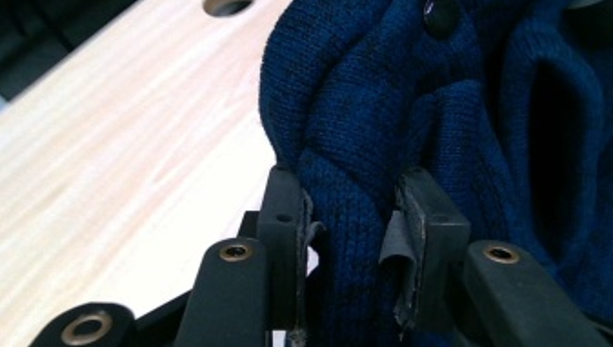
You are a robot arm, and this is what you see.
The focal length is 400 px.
Between the dark button at pixel (441, 13) and the knit at pixel (355, 182), what's the distance? Use meters. 0.050
From this vantage point, how far off is the spot at (182, 235)? Use meters. 0.238
Between the knit at pixel (355, 182) and the spot at (104, 168), how much farther out is the latter? Use meters. 0.187
Are the camera and the dark button at pixel (441, 13) separated by more than 0.13m? No.
How far is the spot at (11, 313) from where the picture was taken? Use meters. 0.228
